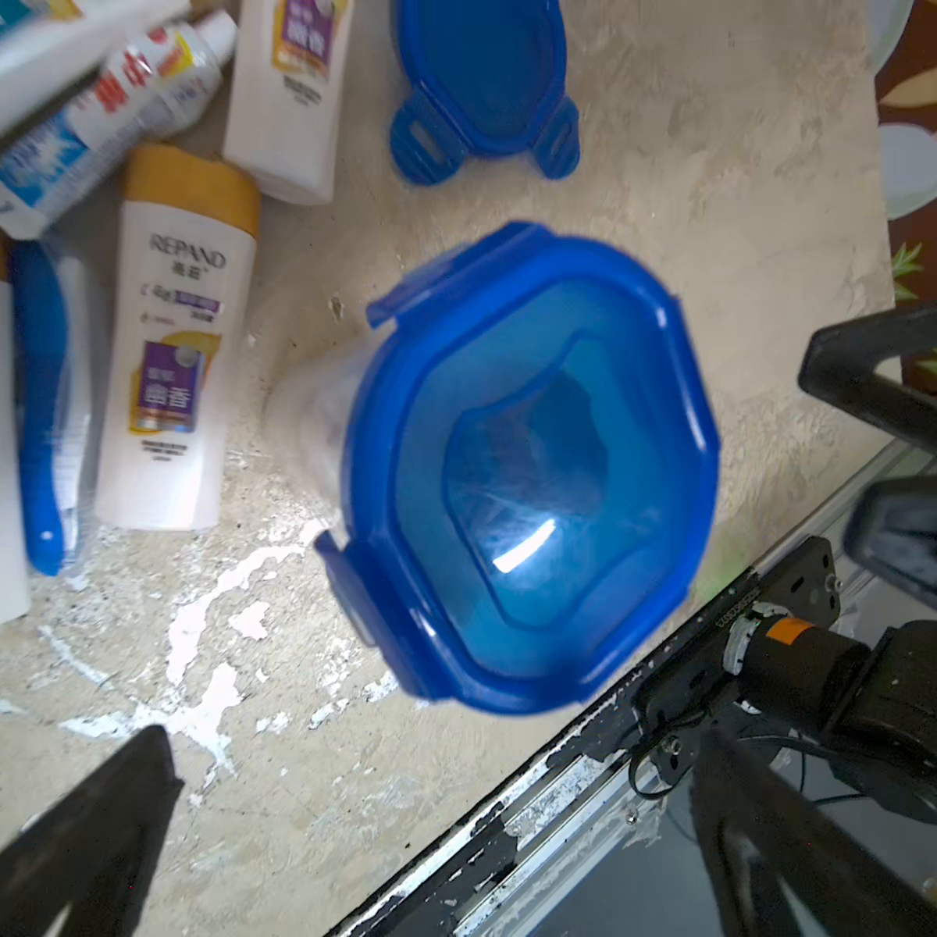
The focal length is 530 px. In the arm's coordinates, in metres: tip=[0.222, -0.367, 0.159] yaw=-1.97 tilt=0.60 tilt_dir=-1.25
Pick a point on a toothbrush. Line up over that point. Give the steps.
Toothbrush: pixel (40, 406)
Where the gripper would land: (279, 562)
Error right in the image ≈ -0.076 m
Error up in the image ≈ 0.062 m
Image right, in the arm's axes = (cos(yaw), sin(yaw)) = (cos(-1.97), sin(-1.97)) = (-0.389, -0.921)
Image up, in the arm's axes = (-sin(yaw), cos(yaw)) = (0.921, -0.389)
Move = error right × image right + error up × image up = -0.076 × (-0.389, -0.921) + 0.062 × (0.921, -0.389) = (0.087, 0.046) m
Target = tip + move = (0.222, -0.367) + (0.087, 0.046) = (0.309, -0.321) m
Length of the move = √(0.087² + 0.046²) = 0.098 m
Lined up already (within 0.02 m)? 0.098 ≥ 0.02, so no
